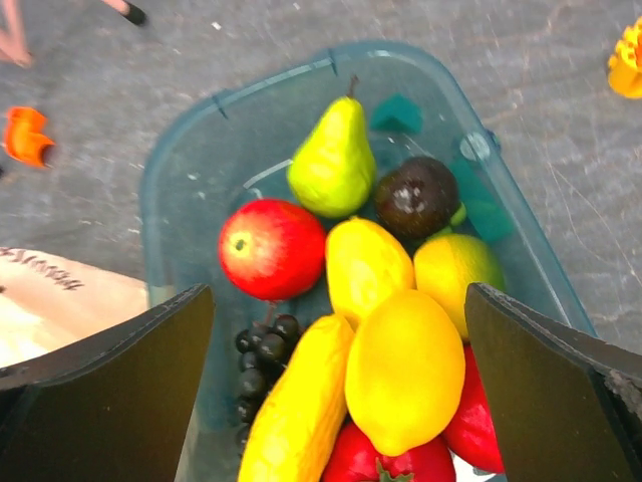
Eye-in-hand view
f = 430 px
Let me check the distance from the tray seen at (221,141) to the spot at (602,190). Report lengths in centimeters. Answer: 31.4 cm
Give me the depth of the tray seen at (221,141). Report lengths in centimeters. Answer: 37.1 cm
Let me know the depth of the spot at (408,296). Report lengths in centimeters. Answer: 24.7 cm
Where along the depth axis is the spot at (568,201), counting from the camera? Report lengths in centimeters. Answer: 33.6 cm
